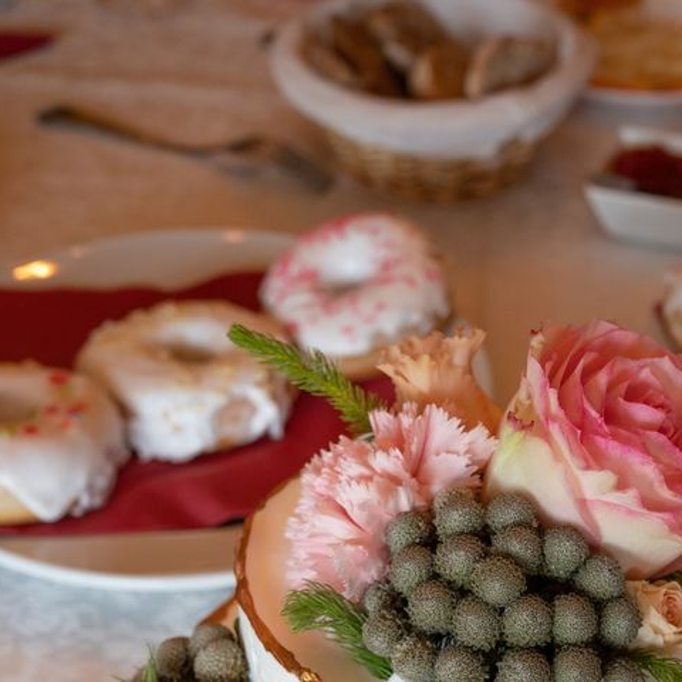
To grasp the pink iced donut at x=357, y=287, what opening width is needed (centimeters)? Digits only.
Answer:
7.9
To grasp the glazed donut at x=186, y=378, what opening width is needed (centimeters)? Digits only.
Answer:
8.6
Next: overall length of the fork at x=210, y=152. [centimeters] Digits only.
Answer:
15.7
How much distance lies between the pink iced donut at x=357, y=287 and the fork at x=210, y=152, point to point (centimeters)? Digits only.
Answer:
19.0
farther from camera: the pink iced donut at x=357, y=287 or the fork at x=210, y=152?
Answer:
fork
